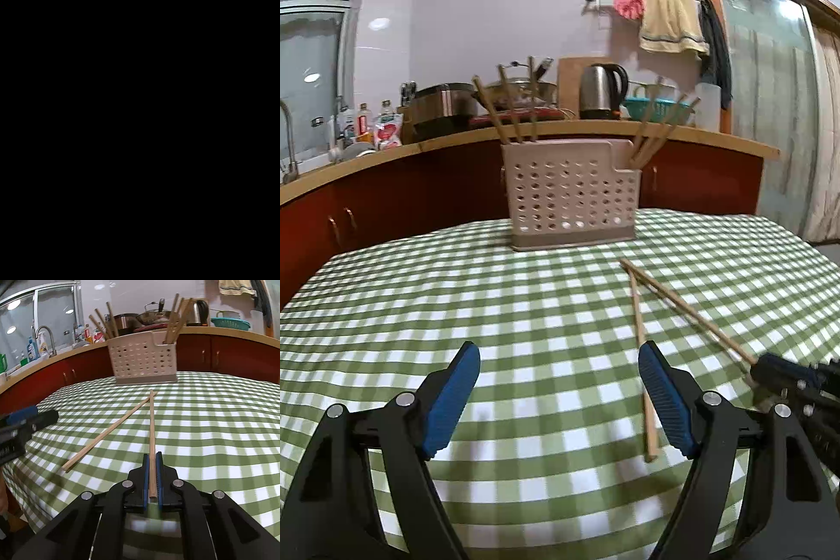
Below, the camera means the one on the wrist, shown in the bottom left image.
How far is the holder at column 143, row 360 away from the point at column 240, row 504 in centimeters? 34.9 cm.
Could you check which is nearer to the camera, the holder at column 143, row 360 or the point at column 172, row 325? The point at column 172, row 325.
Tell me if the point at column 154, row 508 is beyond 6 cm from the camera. Yep.
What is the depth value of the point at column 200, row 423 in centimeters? 17.8 cm.
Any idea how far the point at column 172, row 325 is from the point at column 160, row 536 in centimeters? 37.4 cm.
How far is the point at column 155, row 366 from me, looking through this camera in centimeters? 32.7 cm.
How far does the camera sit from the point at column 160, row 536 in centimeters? 7.1 cm.
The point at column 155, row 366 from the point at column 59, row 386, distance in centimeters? 65.1 cm.
